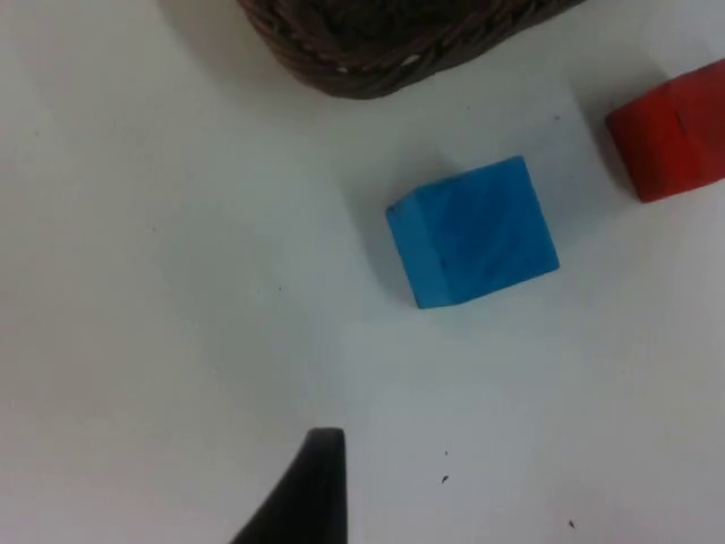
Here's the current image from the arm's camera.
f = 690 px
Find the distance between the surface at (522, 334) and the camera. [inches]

about 12.9 in

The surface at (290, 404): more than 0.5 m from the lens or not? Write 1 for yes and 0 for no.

0

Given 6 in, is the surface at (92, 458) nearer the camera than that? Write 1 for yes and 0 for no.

0

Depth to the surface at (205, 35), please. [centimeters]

about 30.9 cm

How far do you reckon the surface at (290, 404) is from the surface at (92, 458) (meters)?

about 0.082 m

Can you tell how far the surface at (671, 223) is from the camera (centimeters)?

about 34.9 cm

